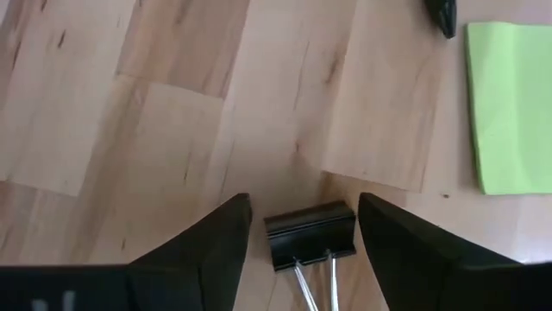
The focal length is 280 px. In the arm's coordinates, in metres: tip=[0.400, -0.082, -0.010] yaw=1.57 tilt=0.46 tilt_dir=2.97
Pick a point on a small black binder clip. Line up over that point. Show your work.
Small black binder clip: at (310, 233)
Where the gripper would land: (308, 203)
Error right in the picture ≈ 0.000 m
Error up in the picture ≈ -0.011 m
Picture right, in the arm's axes = (cos(yaw), sin(yaw)) = (cos(1.57), sin(1.57)) = (0.001, 1.000)
Picture up, in the arm's axes = (-sin(yaw), cos(yaw)) = (-1.000, 0.001)
Move = error right × picture right + error up × picture up = 0.000 × (0.001, 1.000) + (-0.011) × (-1.000, 0.001) = (0.011, 0.000) m
Goal = tip + move = (0.400, -0.082) + (0.011, 0.000) = (0.411, -0.082) m
Distance to move = √(0.011² + 0.000²) = 0.011 m
Lined up to begin with (within 0.02 m)? 0.011 < 0.02, so yes
